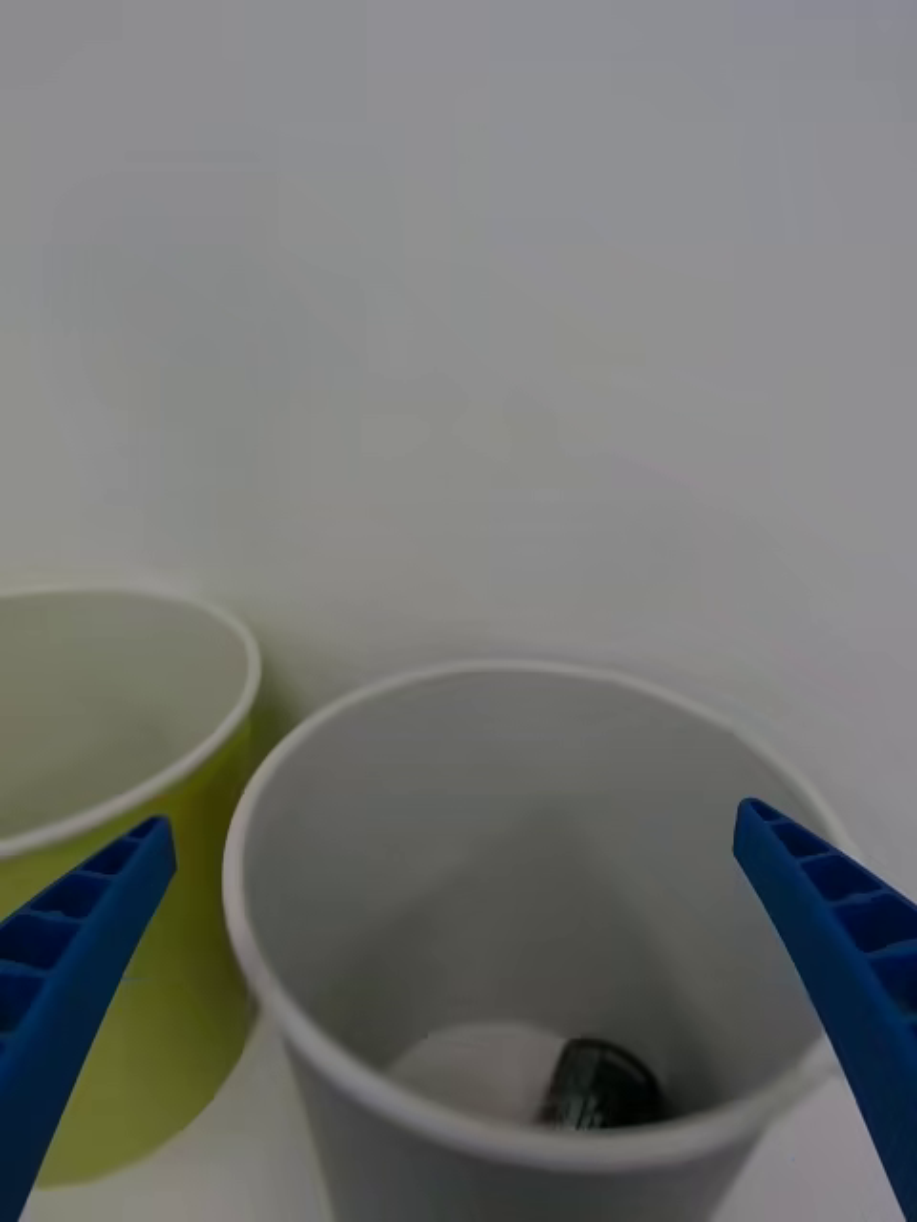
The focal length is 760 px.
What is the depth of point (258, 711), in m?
0.412
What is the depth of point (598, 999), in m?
0.388
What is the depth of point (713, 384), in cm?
28.7
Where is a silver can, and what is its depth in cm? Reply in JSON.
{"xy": [598, 1085], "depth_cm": 35.0}
